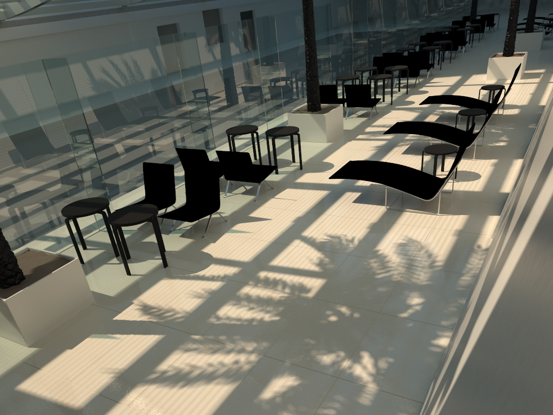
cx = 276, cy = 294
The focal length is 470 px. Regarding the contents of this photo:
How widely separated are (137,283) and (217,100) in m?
5.44

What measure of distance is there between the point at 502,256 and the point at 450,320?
3.72 meters

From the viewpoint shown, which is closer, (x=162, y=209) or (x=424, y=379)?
(x=424, y=379)

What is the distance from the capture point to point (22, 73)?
21.0 feet

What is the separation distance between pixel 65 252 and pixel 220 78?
511 centimetres

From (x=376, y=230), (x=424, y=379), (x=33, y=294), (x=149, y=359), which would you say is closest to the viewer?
(x=424, y=379)

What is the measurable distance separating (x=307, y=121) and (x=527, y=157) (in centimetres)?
633

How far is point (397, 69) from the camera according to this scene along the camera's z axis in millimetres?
14113

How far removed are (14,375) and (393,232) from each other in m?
5.15

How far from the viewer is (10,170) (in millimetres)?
6523

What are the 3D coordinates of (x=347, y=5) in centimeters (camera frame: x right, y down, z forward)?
(217, -884, 1438)

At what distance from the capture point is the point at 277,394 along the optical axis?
4338mm

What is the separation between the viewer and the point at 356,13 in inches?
579

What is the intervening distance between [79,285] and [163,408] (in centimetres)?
233

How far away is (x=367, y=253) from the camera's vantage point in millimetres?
6389

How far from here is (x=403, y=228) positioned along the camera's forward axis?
692 cm

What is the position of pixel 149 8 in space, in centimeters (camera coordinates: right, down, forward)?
(-607, -1373, 2256)

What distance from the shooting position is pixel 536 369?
34 centimetres

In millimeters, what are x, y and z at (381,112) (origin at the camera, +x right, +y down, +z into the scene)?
(2896, -5029, 12981)

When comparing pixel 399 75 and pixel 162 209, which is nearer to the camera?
pixel 162 209

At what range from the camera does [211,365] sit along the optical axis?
4781 millimetres

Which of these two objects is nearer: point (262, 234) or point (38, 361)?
point (38, 361)

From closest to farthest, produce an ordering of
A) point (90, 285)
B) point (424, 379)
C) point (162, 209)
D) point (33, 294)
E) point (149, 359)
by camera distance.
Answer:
point (424, 379), point (149, 359), point (33, 294), point (90, 285), point (162, 209)
